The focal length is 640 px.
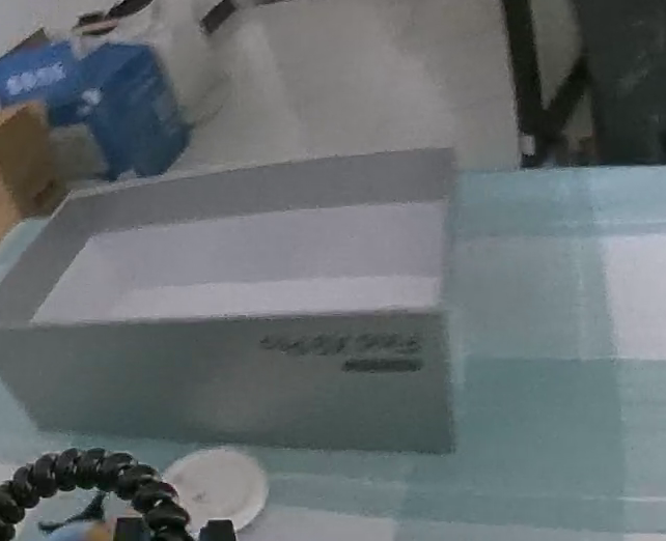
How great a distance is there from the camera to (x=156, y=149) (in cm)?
138.2

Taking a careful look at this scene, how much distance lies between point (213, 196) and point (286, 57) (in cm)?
168.1

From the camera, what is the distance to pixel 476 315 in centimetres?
25.9

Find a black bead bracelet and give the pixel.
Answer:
(56,484)

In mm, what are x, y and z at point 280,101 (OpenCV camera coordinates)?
(-119, -433, 1596)

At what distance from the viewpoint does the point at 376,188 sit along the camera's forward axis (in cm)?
26.3

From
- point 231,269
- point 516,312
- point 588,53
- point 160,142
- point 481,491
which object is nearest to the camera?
point 481,491

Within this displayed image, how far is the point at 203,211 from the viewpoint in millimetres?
287

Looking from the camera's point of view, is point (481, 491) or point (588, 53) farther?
point (588, 53)

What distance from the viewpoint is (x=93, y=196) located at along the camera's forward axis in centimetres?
29.1

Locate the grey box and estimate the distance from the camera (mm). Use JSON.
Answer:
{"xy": [243, 318], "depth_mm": 188}

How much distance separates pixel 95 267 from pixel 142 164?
110.0 cm

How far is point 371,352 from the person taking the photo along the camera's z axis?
0.610 feet

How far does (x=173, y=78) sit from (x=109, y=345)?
4.507 ft

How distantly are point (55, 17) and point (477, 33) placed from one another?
1144mm

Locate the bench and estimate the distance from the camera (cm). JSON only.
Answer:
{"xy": [627, 463], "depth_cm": 19.0}

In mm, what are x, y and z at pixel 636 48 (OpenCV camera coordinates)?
(203, -148, 368)

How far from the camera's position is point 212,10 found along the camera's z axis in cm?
229.8

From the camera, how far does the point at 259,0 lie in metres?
2.47

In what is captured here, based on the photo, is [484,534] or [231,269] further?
[231,269]
